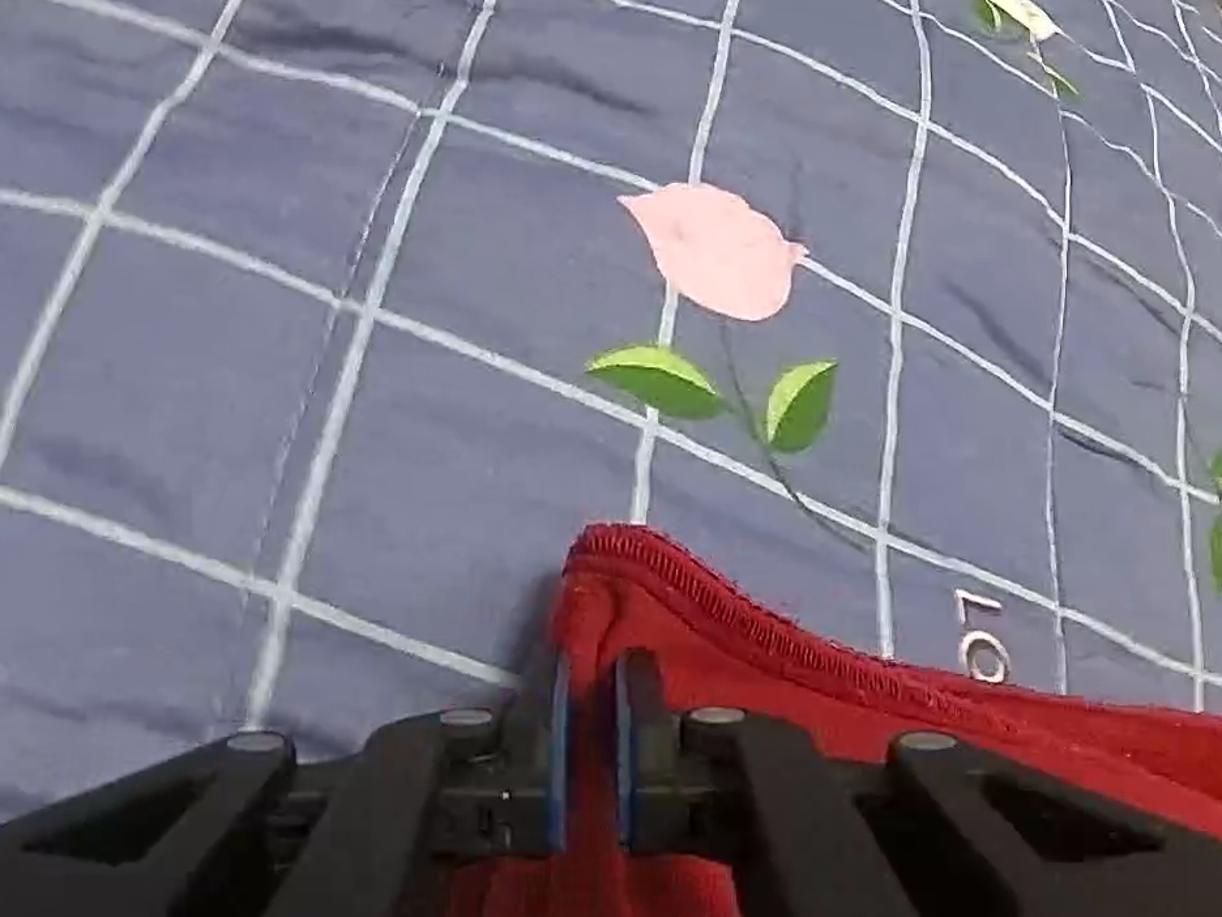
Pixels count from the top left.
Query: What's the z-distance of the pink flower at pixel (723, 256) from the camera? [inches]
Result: Approx. 10 inches
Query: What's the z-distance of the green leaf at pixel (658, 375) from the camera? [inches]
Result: Approx. 9 inches
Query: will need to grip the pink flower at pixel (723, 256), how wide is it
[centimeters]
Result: Approx. 5 centimeters
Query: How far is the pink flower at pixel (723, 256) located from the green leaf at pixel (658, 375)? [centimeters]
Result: Approx. 4 centimeters
